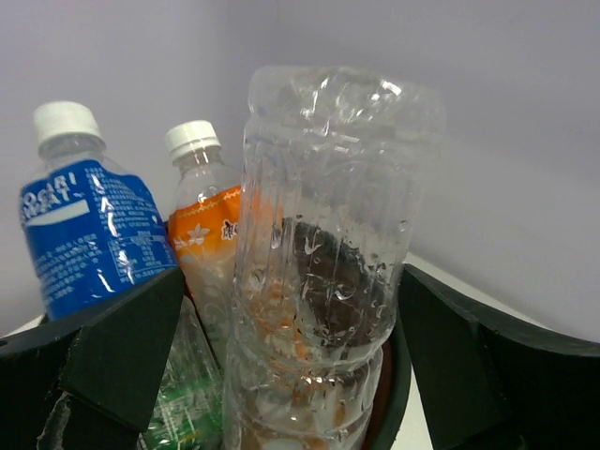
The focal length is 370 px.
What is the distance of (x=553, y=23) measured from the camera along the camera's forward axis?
1.256 feet

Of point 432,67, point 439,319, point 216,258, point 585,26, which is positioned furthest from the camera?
point 432,67

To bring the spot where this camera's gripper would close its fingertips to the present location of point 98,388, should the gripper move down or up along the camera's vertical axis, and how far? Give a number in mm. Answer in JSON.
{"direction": "down", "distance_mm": 19}

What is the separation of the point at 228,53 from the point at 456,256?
18.20 inches

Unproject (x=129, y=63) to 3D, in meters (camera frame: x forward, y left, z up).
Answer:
(0.438, 0.205, 0.197)

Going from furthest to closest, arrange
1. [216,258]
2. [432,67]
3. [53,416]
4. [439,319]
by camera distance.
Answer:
1. [432,67]
2. [216,258]
3. [439,319]
4. [53,416]

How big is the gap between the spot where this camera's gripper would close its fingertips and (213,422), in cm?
8.8

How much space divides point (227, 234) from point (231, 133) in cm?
47.0

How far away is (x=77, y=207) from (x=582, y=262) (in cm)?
54.8

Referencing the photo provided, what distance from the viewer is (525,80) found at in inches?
16.52

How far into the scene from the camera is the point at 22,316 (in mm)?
476

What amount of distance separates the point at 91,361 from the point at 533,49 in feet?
1.623

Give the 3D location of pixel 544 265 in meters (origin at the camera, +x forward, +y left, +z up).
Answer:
(0.497, -0.328, -0.051)

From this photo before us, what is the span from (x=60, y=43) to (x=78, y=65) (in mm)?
25

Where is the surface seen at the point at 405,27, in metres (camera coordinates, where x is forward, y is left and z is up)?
(0.476, -0.134, 0.259)

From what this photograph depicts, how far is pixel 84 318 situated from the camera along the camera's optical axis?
0.307 feet

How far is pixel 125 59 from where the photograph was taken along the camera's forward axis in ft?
1.418

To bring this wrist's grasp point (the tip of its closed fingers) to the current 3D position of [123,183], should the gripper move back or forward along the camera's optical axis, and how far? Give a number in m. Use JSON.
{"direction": "forward", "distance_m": 0.033}

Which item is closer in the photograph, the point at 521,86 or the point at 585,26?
the point at 585,26

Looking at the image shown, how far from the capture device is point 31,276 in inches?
18.16

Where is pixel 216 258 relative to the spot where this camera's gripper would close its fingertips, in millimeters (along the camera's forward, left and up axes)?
(40, 39, 4)

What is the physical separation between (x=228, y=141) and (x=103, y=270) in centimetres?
49.6

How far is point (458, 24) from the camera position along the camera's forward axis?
43.7 centimetres

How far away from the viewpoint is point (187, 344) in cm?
17.7

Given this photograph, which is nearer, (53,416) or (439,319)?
(53,416)

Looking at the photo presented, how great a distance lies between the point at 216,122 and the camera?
58.4 cm

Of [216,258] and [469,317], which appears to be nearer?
[469,317]
